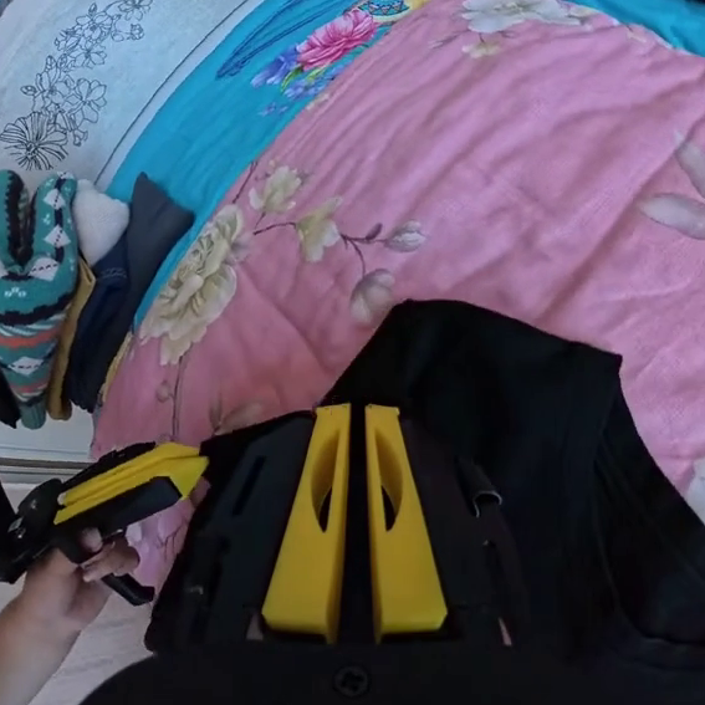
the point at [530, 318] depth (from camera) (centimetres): 18.6
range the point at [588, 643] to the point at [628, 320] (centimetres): 17.4
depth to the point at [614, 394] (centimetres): 15.2
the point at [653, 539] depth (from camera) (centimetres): 12.1
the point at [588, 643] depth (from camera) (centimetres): 11.6
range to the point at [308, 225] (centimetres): 30.6
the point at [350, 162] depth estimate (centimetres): 30.4
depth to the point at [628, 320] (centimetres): 15.8
